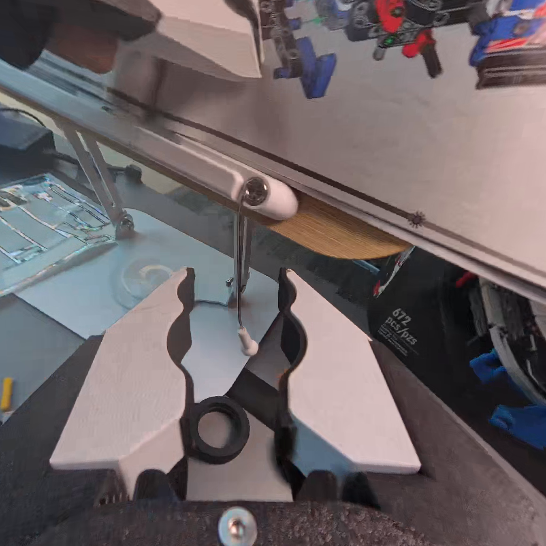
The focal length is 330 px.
Question: camera to the spot at pixel (129,350) distance pls
Answer: Approximately 83mm

Question: Depth check: which is nearer the camera, the spot at pixel (93,543) or the spot at pixel (260,139)?
Answer: The spot at pixel (93,543)

Question: Please report the distance between the lens and the spot at pixel (421,365).
Answer: Approximately 306mm

Question: How far from the camera would you say the spot at pixel (478,213) is?
Answer: Approximately 145mm

Question: Say the depth of the spot at pixel (308,197).
Answer: Approximately 156mm

Question: So how far is the spot at pixel (93,543) from the spot at pixel (308,197)?
Answer: Approximately 142mm

Question: Is the spot at pixel (531,61) nearer than 320mm to the camera or not?
Answer: Yes

